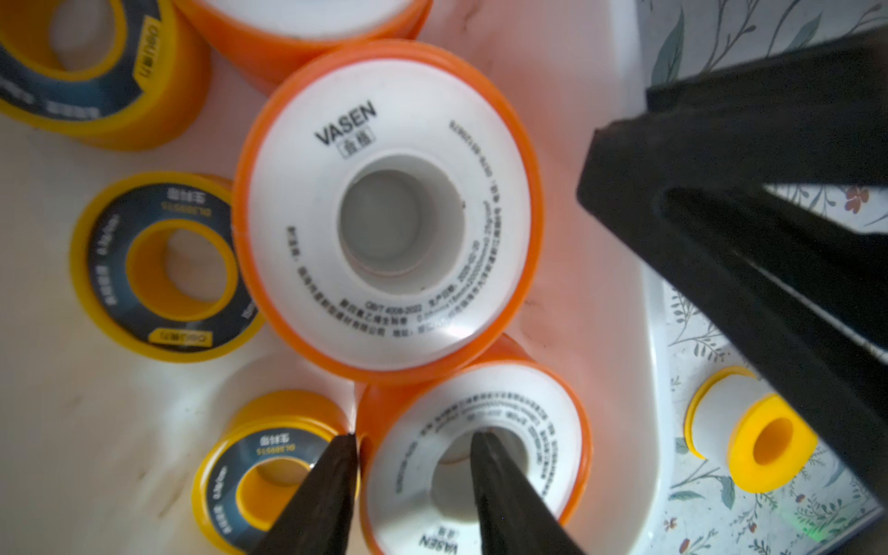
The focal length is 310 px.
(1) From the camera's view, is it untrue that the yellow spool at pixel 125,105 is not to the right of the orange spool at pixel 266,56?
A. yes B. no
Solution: B
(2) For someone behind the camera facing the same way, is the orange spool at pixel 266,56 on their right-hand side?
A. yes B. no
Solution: B
